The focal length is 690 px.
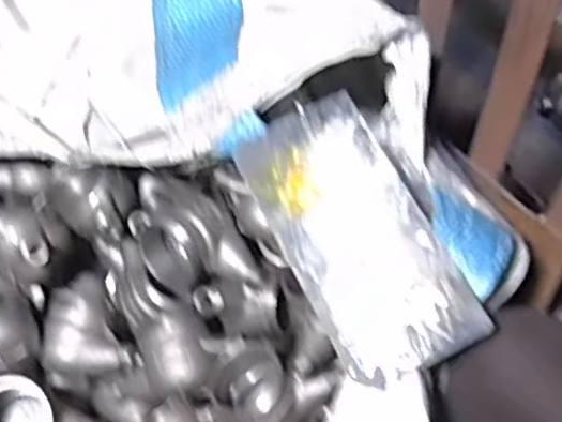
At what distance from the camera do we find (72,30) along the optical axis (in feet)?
2.55

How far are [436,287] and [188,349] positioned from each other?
0.28 metres

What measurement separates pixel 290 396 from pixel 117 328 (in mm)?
210

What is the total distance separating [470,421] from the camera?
0.58 m

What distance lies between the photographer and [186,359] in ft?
2.32

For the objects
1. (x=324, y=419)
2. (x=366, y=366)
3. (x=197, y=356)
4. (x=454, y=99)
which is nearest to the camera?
(x=366, y=366)

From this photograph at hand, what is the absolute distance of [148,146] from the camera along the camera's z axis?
0.71m

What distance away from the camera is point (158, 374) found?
71.5 centimetres

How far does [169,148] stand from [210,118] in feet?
0.22

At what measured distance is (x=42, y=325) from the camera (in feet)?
2.47

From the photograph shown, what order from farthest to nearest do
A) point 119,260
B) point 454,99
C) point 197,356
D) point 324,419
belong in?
1. point 454,99
2. point 119,260
3. point 197,356
4. point 324,419

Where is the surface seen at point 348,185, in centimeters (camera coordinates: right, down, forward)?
(5.8, -2.2, 59.9)

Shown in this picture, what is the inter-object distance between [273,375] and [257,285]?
0.09 metres

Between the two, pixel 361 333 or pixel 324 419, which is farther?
pixel 324 419

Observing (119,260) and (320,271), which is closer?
(320,271)

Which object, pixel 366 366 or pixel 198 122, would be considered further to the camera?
pixel 198 122

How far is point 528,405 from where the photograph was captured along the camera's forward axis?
0.56 metres

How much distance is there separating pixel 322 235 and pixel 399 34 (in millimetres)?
180

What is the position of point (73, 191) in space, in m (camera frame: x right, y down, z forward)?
(-0.231, -0.022, 0.760)

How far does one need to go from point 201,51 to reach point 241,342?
0.30 meters

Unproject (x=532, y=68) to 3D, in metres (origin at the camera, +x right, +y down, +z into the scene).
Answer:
(0.227, -0.129, 0.638)

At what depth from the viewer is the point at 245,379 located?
71.8 cm

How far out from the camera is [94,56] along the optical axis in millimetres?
751
